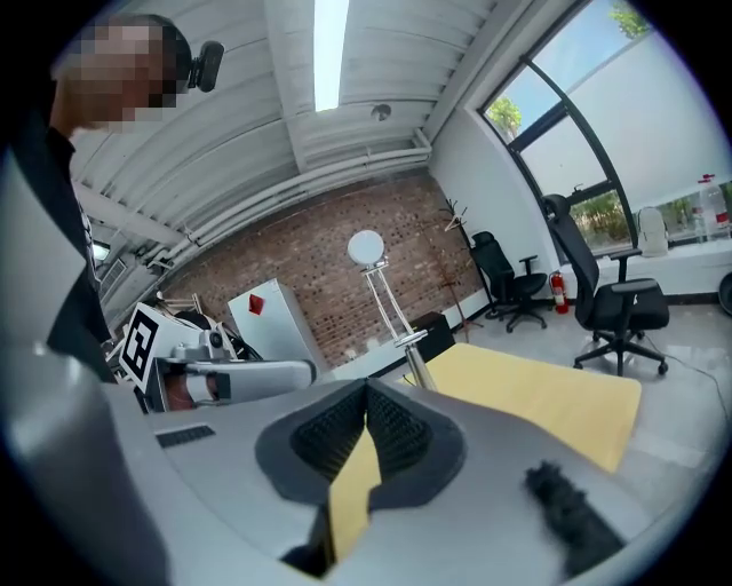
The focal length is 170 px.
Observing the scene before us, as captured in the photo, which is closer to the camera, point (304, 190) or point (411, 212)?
point (304, 190)

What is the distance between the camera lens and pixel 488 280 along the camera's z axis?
2.220 metres

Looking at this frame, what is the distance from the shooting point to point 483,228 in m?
2.110

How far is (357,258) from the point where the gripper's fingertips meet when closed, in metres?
0.197

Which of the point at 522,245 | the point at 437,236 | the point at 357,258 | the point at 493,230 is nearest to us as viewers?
the point at 357,258

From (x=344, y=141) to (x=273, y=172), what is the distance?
1003 mm

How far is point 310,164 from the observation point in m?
1.955

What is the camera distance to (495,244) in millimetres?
1901

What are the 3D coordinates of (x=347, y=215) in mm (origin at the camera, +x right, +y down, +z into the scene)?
(-297, -1050, 2191)

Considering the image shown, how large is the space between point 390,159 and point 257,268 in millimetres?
2285

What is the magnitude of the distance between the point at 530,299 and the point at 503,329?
467mm

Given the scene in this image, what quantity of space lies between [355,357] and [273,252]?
1715 mm

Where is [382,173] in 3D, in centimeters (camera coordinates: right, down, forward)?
(19.9, -180.1, 226.9)

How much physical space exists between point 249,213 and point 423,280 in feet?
7.890

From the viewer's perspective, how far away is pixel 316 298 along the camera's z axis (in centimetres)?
208.8

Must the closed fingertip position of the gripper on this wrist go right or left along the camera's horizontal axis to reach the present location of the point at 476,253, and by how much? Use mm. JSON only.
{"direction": "right", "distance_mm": 1297}

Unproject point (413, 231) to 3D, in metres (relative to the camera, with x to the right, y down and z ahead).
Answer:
(0.628, -0.880, 2.326)

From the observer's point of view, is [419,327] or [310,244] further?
[310,244]

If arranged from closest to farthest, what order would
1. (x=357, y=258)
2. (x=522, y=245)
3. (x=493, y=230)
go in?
(x=357, y=258) → (x=522, y=245) → (x=493, y=230)

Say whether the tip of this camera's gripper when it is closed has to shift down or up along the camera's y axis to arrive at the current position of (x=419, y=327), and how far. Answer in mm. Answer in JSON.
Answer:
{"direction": "down", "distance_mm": 316}

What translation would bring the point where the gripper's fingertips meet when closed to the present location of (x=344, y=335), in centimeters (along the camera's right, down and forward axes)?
(-30.0, 48.0, 201.7)

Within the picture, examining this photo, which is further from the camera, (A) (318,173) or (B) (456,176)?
(B) (456,176)

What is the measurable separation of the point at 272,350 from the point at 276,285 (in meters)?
0.590

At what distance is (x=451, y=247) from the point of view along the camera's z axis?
242.1 centimetres

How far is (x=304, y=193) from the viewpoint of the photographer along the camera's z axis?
196.6 centimetres

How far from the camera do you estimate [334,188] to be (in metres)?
2.168

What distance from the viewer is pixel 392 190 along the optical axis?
231.5 centimetres
